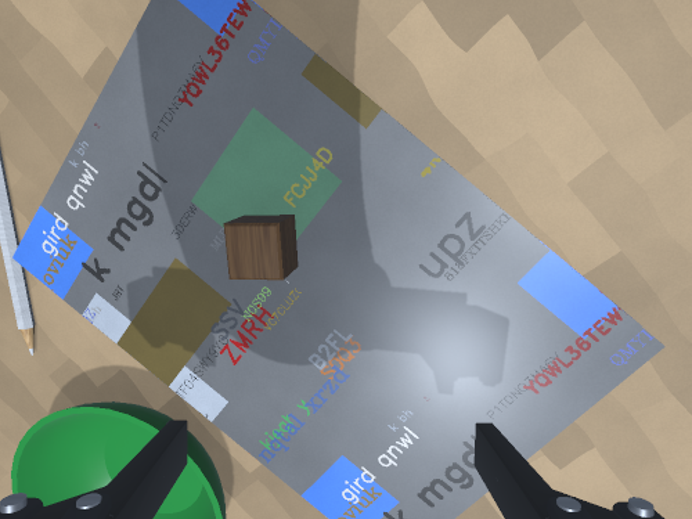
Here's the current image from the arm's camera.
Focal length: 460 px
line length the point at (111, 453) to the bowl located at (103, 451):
0.2 inches.
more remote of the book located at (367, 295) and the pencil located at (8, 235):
The pencil.
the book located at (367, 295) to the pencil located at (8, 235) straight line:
6.8 inches.
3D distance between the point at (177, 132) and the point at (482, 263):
4.9 inches.
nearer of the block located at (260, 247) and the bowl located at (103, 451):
The block.
